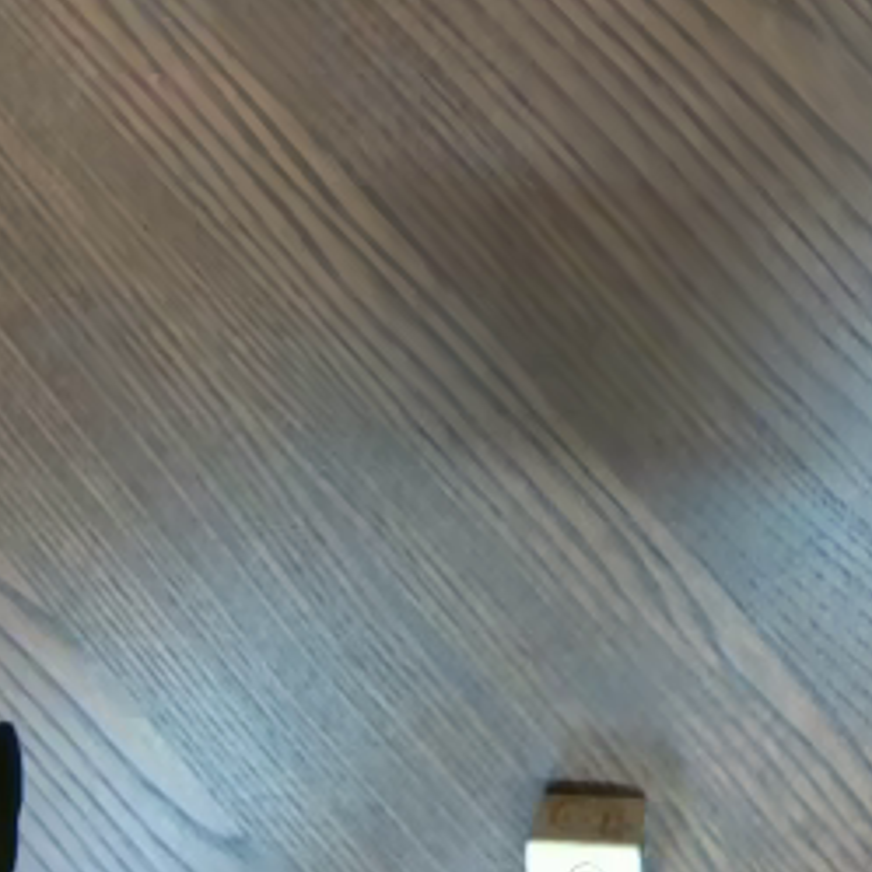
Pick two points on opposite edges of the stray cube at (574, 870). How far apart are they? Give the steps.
Actual span ≈ 3.0 cm
Edges: (527, 870), (639, 870)
Span in pixels = 639 - 527 = 112 px
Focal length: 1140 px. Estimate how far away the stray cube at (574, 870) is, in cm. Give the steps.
Distance = focal length × actual span / span in pixels = 1140 × 3.0 / 112 = 30.5 cm
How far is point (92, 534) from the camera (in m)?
0.345
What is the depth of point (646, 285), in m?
0.313
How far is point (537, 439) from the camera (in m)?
0.321
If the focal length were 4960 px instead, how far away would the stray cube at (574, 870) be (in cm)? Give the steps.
Distance = focal length × actual span / span in pixels = 4960 × 3.0 / 112 = 132.9 cm
